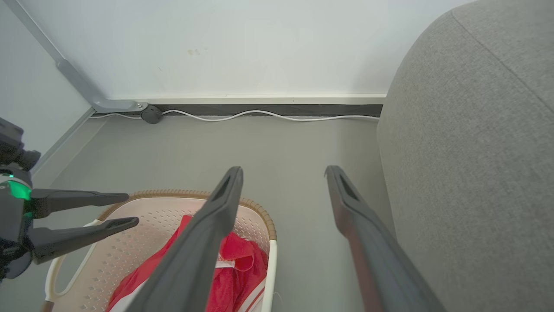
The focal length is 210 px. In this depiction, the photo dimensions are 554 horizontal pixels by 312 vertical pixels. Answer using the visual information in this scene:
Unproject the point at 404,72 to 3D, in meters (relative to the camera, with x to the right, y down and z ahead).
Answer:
(0.165, -0.107, 0.276)

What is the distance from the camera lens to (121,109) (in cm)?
61.2

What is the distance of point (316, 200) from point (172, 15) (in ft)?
1.58

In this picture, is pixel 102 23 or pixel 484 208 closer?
pixel 484 208

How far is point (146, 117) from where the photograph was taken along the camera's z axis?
2.041ft

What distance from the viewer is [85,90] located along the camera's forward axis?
59.2cm

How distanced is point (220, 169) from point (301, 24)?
34.8cm

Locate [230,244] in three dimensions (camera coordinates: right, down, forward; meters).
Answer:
(-0.067, 0.129, 0.306)

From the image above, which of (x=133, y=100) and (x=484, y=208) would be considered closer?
(x=484, y=208)

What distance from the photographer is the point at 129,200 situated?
12.23 inches

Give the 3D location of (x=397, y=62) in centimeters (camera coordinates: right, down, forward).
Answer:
(25.1, -19.2, 44.3)

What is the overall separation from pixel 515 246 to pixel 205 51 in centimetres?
55.8

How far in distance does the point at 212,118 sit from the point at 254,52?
23.4 cm

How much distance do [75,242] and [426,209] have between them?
0.29m

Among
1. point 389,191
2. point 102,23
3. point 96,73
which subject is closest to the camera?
point 389,191

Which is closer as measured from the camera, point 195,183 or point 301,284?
point 301,284

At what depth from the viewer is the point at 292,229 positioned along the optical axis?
1.265 ft

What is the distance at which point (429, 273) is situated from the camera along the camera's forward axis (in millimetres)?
183

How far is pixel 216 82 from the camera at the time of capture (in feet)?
1.80

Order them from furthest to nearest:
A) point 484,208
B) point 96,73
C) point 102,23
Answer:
1. point 96,73
2. point 102,23
3. point 484,208

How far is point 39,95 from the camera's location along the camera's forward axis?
1.624 ft

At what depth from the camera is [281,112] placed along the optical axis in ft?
1.89

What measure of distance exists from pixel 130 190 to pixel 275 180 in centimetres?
34.1
